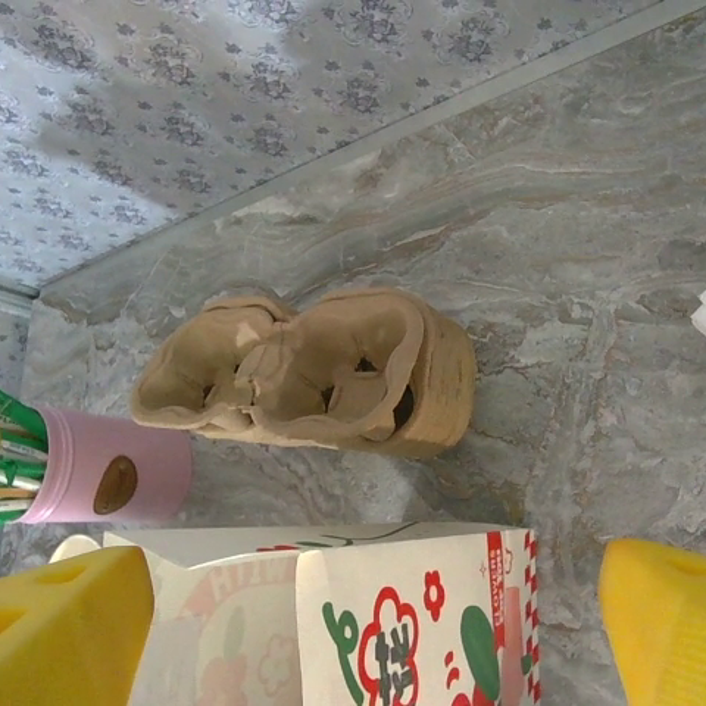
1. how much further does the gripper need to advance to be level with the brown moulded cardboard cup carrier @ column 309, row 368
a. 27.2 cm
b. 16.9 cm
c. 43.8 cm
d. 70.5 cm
a. 27.2 cm
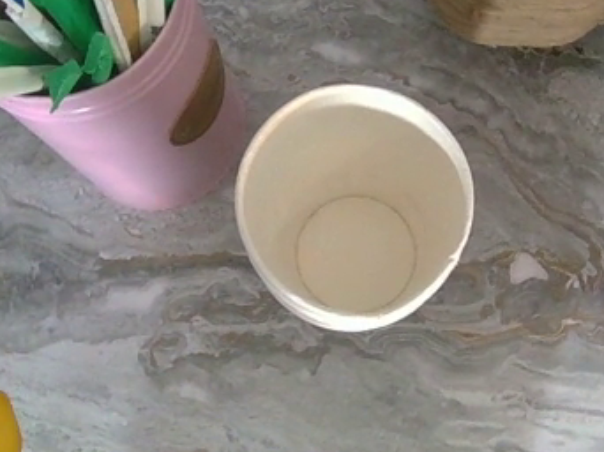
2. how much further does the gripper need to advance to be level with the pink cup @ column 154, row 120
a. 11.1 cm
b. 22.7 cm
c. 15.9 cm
b. 22.7 cm
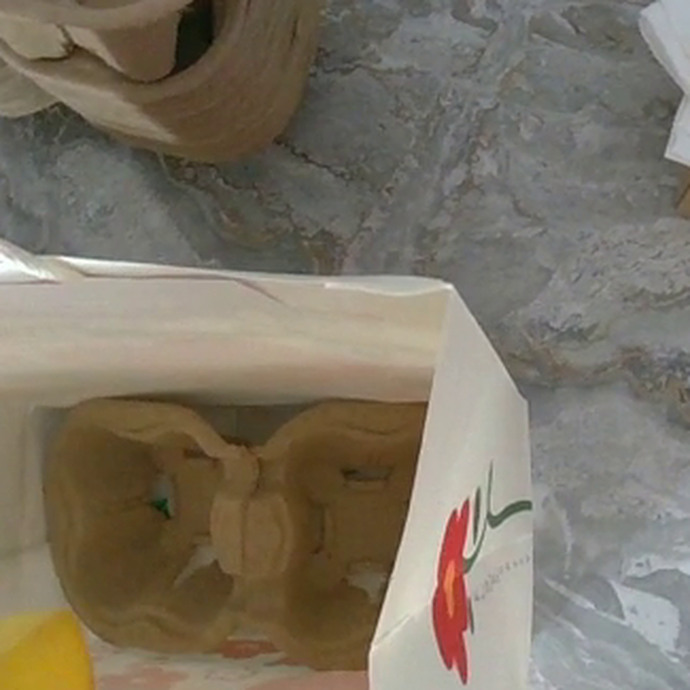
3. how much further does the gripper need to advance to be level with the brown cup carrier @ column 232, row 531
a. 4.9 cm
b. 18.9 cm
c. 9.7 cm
b. 18.9 cm
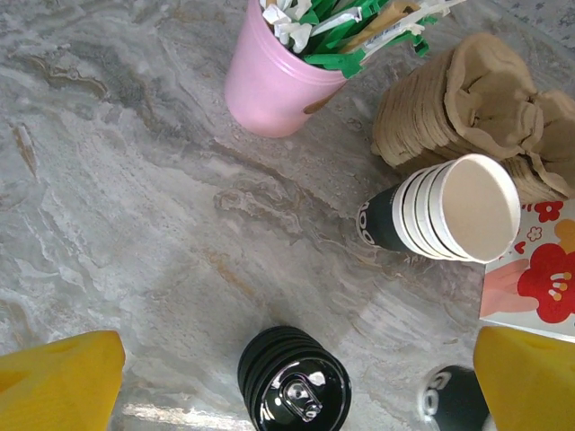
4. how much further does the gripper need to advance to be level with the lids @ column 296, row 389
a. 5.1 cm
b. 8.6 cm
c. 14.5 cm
c. 14.5 cm
